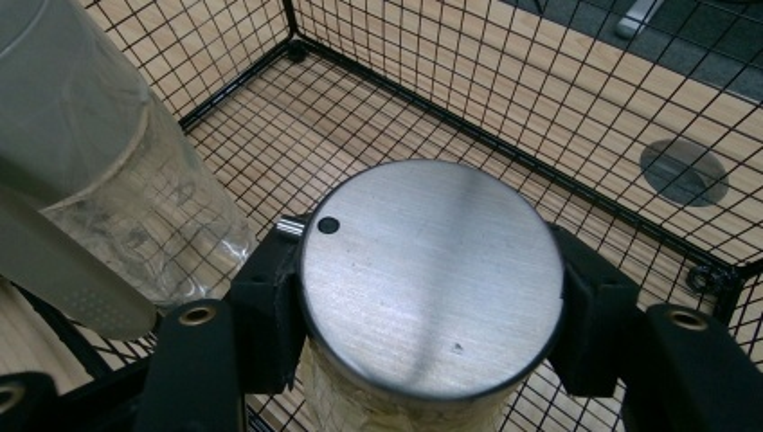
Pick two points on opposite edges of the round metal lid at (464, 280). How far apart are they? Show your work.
Physical size ≈ 4.6 cm
Edge pixels: (303, 280), (562, 280)
Size in pixels = 562 - 303 = 259 px
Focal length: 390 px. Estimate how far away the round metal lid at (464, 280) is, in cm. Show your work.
Distance from the camera = focal length · physical size / size in pixels = 390 · 4.6 / 259 = 6.9 cm
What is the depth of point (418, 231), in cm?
7.5
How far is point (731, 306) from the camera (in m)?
0.19
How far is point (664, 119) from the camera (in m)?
0.25
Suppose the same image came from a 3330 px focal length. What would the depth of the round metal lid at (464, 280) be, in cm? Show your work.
Distance from the camera = focal length · physical size / size in pixels = 3330 · 4.6 / 259 = 59.1 cm
